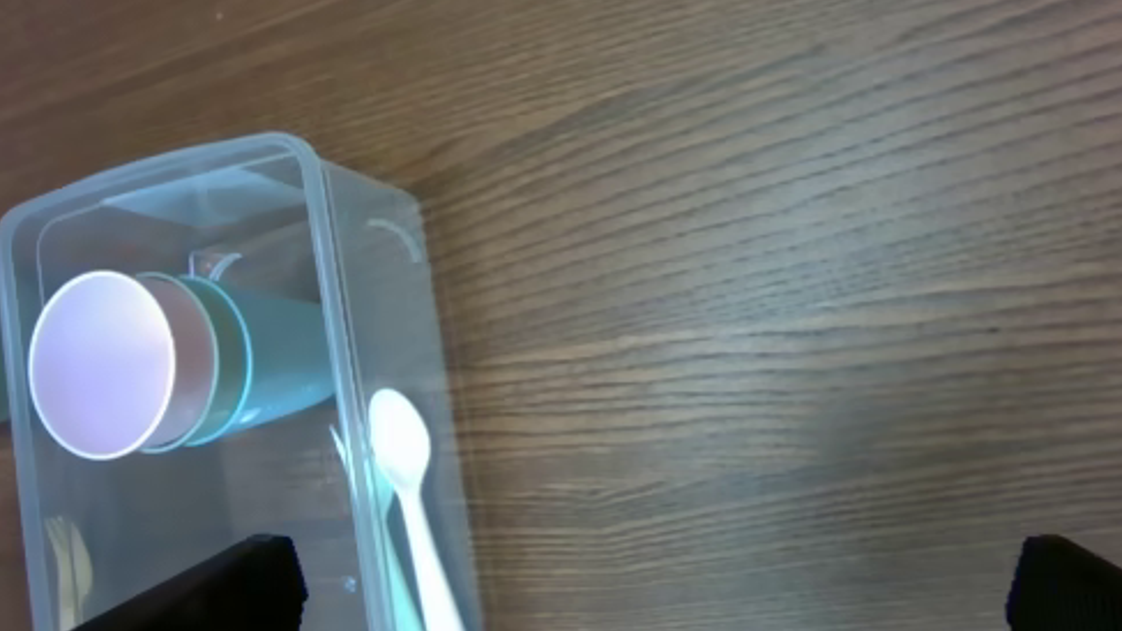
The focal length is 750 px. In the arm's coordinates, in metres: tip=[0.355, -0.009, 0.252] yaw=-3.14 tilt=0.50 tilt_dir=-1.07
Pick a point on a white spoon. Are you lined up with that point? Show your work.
White spoon: pixel (399, 427)
Spot straight below the gripper: (791, 387)
Offset right in the image ~ -0.198 m
Offset up in the image ~ -0.027 m
Image right, in the arm's axes = (cos(yaw), sin(yaw)) = (cos(-3.14), sin(-3.14)) = (-1.000, -0.002)
Image up, in the arm's axes = (-sin(yaw), cos(yaw)) = (0.002, -1.000)
Move = offset right * image right + offset up * image up = -0.198 * (-1.000, -0.002) + (-0.027) * (0.002, -1.000) = (0.198, 0.027) m
Target = tip + move = (0.355, -0.009) + (0.198, 0.027) = (0.553, 0.018) m
Length of the move = sqrt(0.198**2 + 0.027**2) = 0.200 m
Lined up (within 0.02 m)? 0.200 >= 0.02, so no
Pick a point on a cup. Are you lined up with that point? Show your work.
Cup: pixel (123, 385)
Spot straight below the gripper: (791, 387)
Offset right in the image ~ -0.253 m
Offset up in the image ~ 0.003 m
Image right, in the arm's axes = (cos(yaw), sin(yaw)) = (cos(-3.14), sin(-3.14)) = (-1.000, -0.002)
Image up, in the arm's axes = (-sin(yaw), cos(yaw)) = (0.002, -1.000)
Move = offset right * image right + offset up * image up = -0.253 * (-1.000, -0.002) + 0.003 * (0.002, -1.000) = (0.253, -0.002) m
Target = tip + move = (0.355, -0.009) + (0.253, -0.002) = (0.608, -0.011) m
Length of the move = sqrt(0.253**2 + (-0.002)**2) = 0.253 m
Lined up (within 0.02 m)? 0.253 >= 0.02, so no
